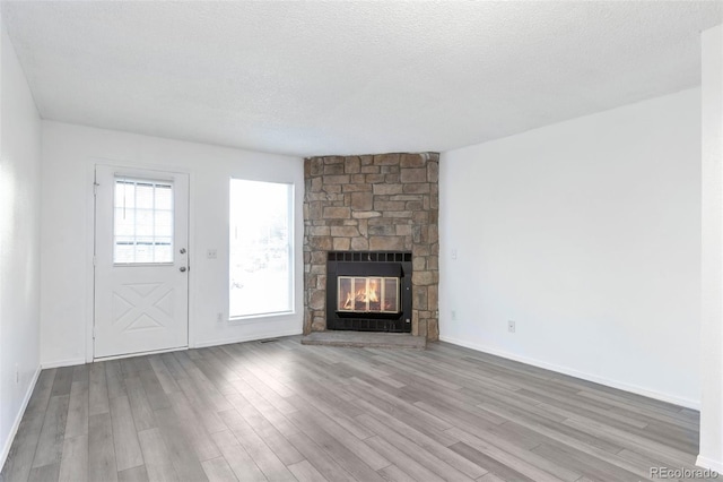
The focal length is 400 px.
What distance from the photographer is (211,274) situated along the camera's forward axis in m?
4.80

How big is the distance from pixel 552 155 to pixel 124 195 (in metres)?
4.46

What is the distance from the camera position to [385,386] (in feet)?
11.3

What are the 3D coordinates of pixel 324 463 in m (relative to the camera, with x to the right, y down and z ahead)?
(-0.20, 1.24, 2.23)

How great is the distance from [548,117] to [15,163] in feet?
13.7

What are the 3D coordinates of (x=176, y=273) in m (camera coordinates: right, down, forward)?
(-2.11, 0.37, 4.58)

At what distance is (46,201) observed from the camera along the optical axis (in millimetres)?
3889

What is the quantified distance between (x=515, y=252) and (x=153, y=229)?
3986 mm

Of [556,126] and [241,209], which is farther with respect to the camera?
[241,209]

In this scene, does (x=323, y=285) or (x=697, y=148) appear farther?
(x=323, y=285)

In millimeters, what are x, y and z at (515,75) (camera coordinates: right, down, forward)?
(1075, -1153, 2787)

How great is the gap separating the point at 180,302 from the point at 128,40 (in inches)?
119

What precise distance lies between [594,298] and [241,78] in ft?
11.4

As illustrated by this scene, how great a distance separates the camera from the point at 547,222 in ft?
13.1

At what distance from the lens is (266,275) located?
5.26m

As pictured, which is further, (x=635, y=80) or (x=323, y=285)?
(x=323, y=285)

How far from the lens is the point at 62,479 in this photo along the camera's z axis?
81.4 inches

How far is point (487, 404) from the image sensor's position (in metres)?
3.06

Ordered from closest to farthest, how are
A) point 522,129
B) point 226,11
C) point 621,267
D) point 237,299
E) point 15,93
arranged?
1. point 226,11
2. point 15,93
3. point 621,267
4. point 522,129
5. point 237,299

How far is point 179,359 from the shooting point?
4.20 metres

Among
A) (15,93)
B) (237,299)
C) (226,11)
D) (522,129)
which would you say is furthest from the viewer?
(237,299)

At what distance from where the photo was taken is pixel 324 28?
86.0 inches

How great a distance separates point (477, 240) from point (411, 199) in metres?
0.98
